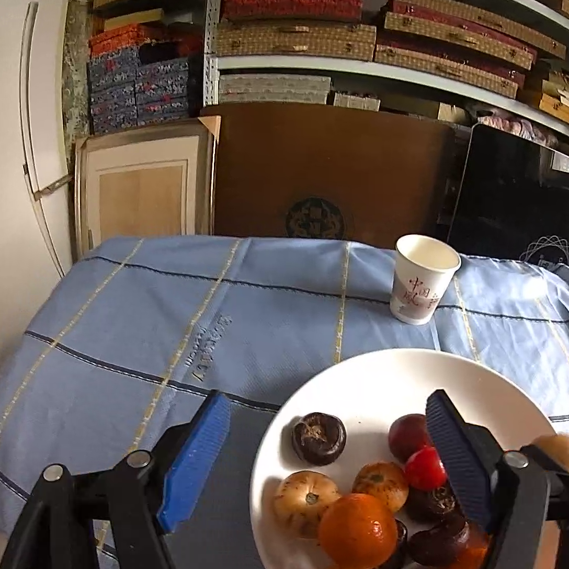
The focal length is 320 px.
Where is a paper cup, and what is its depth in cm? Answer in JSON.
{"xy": [414, 269], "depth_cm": 31.5}
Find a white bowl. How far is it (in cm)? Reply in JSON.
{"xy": [376, 387], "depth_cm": 26.9}
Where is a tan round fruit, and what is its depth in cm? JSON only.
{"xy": [304, 496], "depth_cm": 17.4}
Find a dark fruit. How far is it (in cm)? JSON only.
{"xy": [408, 434], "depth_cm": 21.3}
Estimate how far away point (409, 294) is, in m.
0.34
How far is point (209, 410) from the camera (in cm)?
10.1
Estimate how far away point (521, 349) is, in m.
0.35
